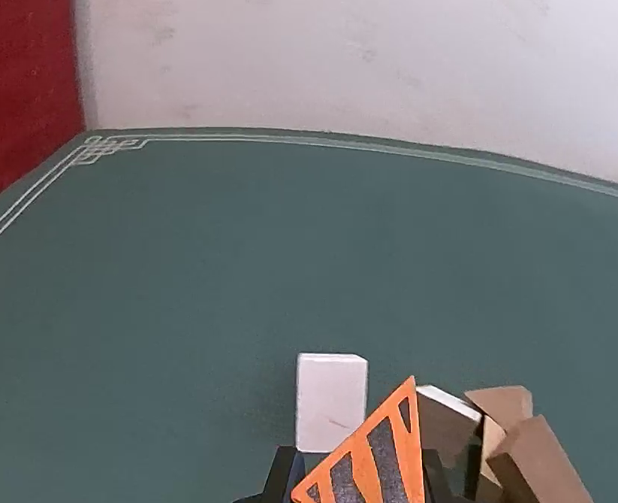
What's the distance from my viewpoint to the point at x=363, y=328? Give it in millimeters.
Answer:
Around 251 millimeters.
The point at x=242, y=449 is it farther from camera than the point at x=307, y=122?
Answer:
no
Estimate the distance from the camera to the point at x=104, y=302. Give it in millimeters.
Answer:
It's 264 millimeters away.
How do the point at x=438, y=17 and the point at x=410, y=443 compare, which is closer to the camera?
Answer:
The point at x=410, y=443 is in front.
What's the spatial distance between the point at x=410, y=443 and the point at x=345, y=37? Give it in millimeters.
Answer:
Close to 482 millimeters.
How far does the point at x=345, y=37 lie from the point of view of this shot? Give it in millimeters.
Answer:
The point at x=345, y=37 sits about 483 millimeters away.
